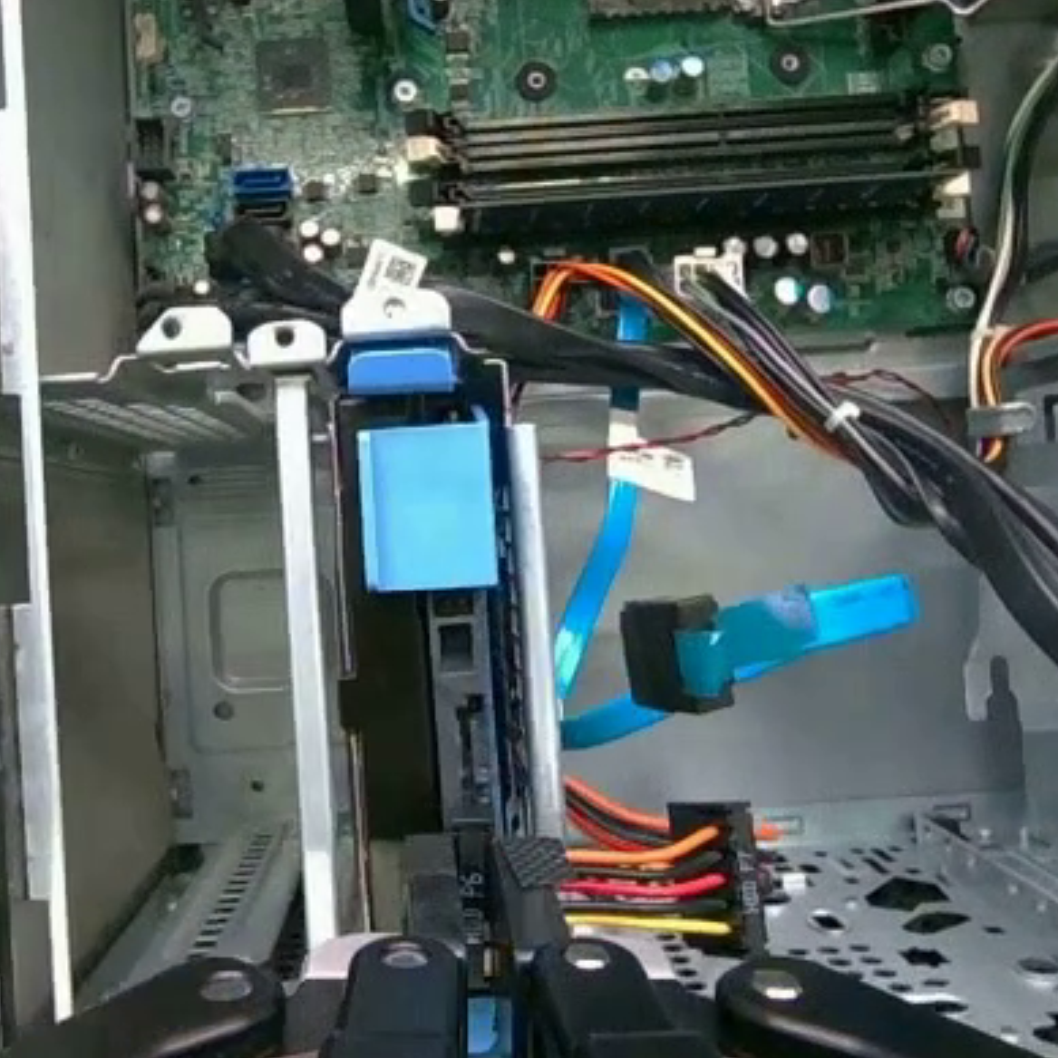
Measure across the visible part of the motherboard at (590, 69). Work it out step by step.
Real size ≈ 24.3 cm
Endpoints: (131, 69), (956, 69)
Size in the image = 956 − 131 = 825 px
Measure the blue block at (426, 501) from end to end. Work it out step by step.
Real size ≈ 2.5 cm
Endpoints: (421, 428), (432, 588)
Size in the image = √((432 − 421)² + (588 − 428)²) = 160 px
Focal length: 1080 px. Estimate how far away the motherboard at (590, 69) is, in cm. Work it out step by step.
Depth = focal length × real size / size in the image = 1080 × 24.3 / 825 = 31.8 cm
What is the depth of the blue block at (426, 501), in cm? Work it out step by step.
Depth = focal length × real size / size in the image = 1080 × 2.5 / 160 = 16.9 cm
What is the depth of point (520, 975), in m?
0.121
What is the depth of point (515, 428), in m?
0.183
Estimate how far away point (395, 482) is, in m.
0.172
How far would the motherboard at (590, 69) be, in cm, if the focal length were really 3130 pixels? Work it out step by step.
Depth = focal length × real size / size in the image = 3130 × 24.3 / 825 = 92.2 cm
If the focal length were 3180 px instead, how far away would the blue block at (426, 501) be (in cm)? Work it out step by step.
Depth = focal length × real size / size in the image = 3180 × 2.5 / 160 = 49.7 cm
